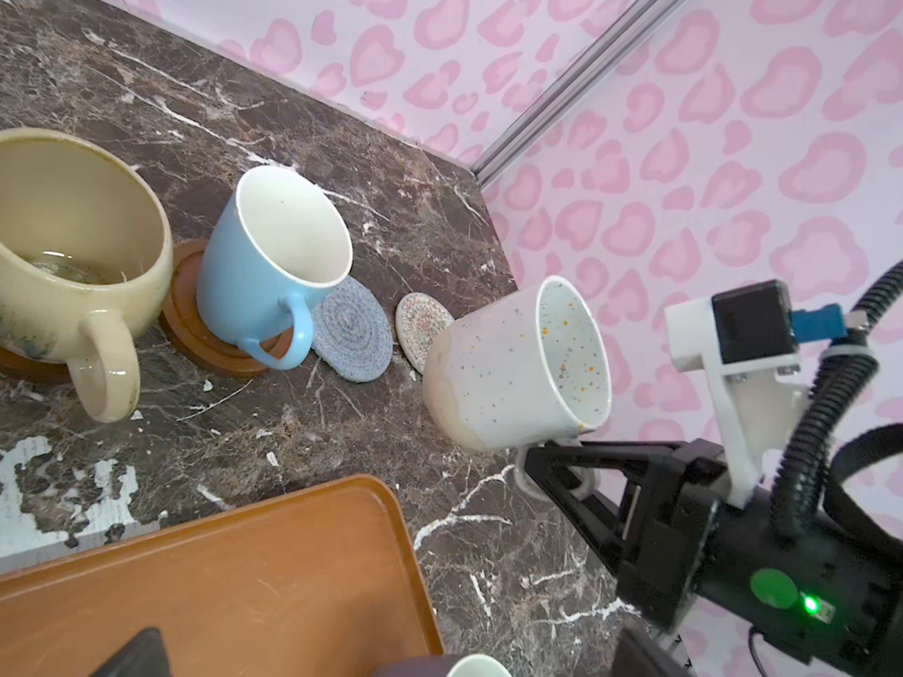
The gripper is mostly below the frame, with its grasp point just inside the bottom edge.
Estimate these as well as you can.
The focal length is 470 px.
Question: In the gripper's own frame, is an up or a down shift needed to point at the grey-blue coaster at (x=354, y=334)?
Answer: The gripper should go down.

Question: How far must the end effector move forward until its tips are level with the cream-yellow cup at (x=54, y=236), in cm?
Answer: Something like 22.3 centimetres.

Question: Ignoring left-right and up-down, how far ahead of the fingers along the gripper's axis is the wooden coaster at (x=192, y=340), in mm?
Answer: 252 millimetres.

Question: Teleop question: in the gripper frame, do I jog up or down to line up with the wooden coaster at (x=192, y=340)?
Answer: It's down in the gripper's frame.

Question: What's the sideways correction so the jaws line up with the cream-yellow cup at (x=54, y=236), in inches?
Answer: Looks like 7.5 inches left.

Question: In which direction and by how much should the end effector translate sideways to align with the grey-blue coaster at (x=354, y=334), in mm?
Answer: About 25 millimetres left.

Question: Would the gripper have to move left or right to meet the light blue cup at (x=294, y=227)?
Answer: I'm going with left.

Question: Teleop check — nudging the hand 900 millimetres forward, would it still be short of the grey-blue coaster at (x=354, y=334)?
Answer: No

